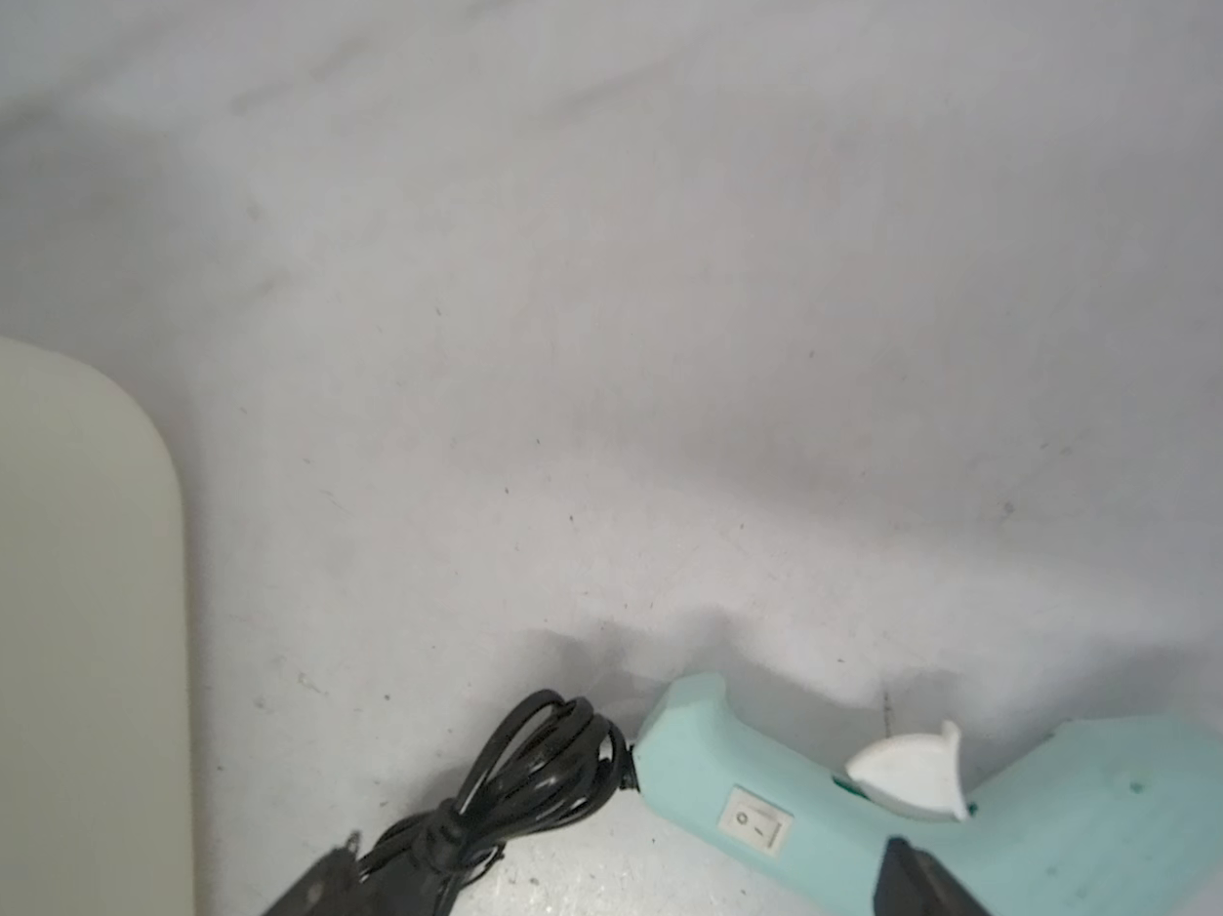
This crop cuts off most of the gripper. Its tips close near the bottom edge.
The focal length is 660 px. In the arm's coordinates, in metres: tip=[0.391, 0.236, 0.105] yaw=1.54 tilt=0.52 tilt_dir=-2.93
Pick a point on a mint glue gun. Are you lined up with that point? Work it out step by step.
Mint glue gun: at (1037, 841)
Where the gripper would land: (668, 749)
Offset right in the image ≈ 0.080 m
Offset up in the image ≈ -0.014 m
Image right, in the arm's axes = (cos(yaw), sin(yaw)) = (cos(1.54), sin(1.54)) = (0.031, 1.000)
Image up, in the arm's axes = (-sin(yaw), cos(yaw)) = (-1.000, 0.031)
Move = offset right × image right + offset up × image up = 0.080 × (0.031, 1.000) + (-0.014) × (-1.000, 0.031) = (0.016, 0.080) m
Goal = tip + move = (0.391, 0.236) + (0.016, 0.080) = (0.407, 0.316) m
Distance to move = √(0.016² + 0.080²) = 0.082 m
Lined up (within 0.02 m)? 0.082 ≥ 0.02, so no
